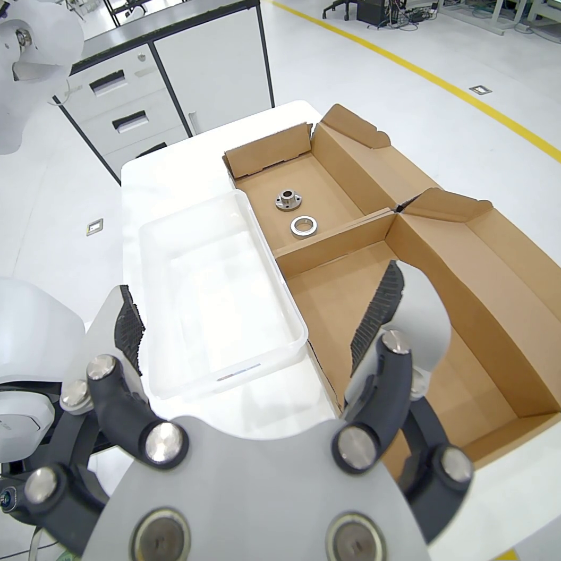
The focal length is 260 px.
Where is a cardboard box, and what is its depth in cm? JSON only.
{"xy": [330, 254], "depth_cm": 43.2}
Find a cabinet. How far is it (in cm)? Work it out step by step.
Pixel: (139, 117)
Edge pixels: (73, 124), (263, 33)
Apparent size = sqrt((263 - 73)**2 + (124 - 33)**2) = 211 px
Real size ~ 74.4 cm
Distance from the camera = focal length * real size / apparent size = 260 * 74.4 / 211 = 91.7 cm
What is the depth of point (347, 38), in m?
2.677
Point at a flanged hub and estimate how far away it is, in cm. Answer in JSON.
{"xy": [287, 202], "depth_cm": 53.0}
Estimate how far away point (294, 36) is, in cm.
299.7
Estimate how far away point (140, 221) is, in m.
0.610
